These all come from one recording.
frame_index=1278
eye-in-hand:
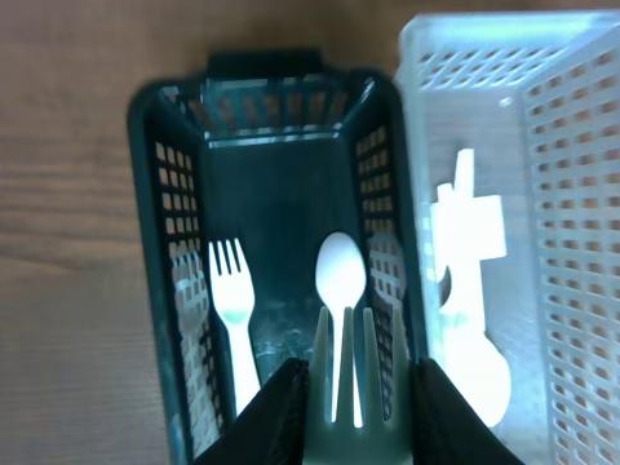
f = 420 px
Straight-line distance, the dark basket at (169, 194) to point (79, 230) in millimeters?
Around 98 millimeters, point to point.
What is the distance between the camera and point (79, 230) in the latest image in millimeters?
Maybe 277 millimeters.
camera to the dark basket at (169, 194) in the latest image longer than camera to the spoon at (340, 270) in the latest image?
no
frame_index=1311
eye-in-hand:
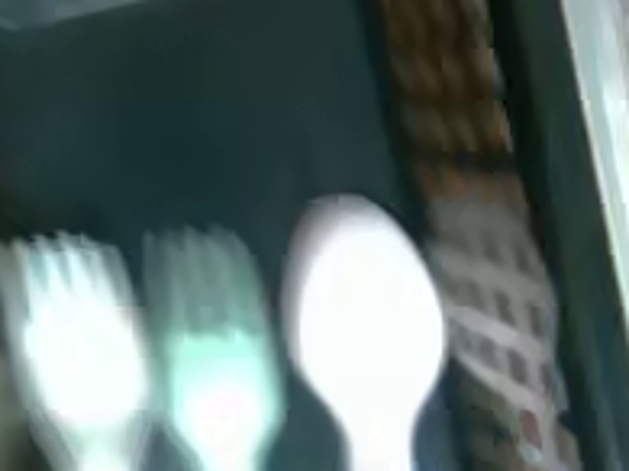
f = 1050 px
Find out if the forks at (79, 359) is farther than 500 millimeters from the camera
no
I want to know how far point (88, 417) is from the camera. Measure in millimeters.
266 millimeters from the camera.
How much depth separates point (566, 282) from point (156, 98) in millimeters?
Looks like 64 millimeters.
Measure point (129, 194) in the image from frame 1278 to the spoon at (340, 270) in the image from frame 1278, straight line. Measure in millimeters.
Best guess: 143 millimeters.
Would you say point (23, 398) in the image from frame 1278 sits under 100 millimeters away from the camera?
no
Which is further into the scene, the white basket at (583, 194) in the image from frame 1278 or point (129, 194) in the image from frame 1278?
Point (129, 194) in the image from frame 1278 lies farther out.
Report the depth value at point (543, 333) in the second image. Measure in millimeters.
Roughly 214 millimeters.
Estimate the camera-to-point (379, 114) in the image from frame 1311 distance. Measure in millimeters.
Roughly 269 millimeters.
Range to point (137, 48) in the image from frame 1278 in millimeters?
275 millimeters, roughly.
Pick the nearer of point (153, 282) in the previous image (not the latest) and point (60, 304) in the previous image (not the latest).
It looks like point (153, 282) in the previous image (not the latest) is nearer.
